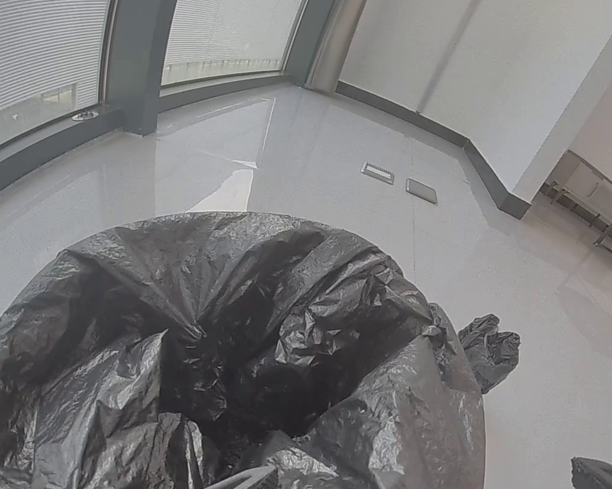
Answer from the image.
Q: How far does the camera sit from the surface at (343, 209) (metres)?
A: Its depth is about 0.808 metres.
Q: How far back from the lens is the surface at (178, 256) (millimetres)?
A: Somewhere near 192 millimetres.
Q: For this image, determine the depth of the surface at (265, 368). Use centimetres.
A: It's 18.4 centimetres away.
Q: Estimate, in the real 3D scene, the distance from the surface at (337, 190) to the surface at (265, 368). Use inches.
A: Close to 29.6 inches.
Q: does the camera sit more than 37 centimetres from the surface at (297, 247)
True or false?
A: false
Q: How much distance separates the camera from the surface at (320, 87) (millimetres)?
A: Maybe 2093 millimetres.
